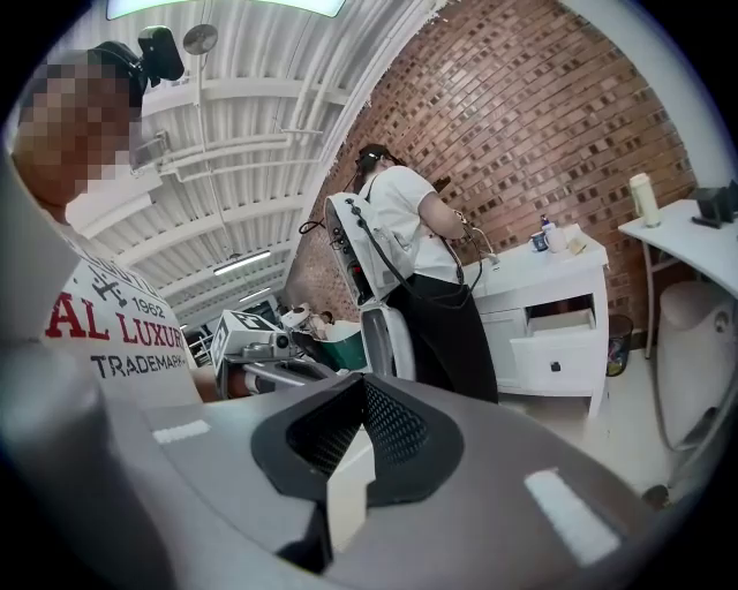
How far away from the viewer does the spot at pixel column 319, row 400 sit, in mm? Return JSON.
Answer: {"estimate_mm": 66}
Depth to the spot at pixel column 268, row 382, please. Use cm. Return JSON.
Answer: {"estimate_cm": 14.8}
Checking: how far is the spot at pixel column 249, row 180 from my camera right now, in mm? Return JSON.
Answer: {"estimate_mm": 1556}
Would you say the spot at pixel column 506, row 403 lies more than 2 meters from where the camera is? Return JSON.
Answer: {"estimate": false}
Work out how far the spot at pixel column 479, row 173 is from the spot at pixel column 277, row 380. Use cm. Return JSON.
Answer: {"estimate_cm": 124.9}
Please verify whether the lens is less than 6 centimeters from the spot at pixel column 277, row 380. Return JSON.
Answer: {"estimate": false}
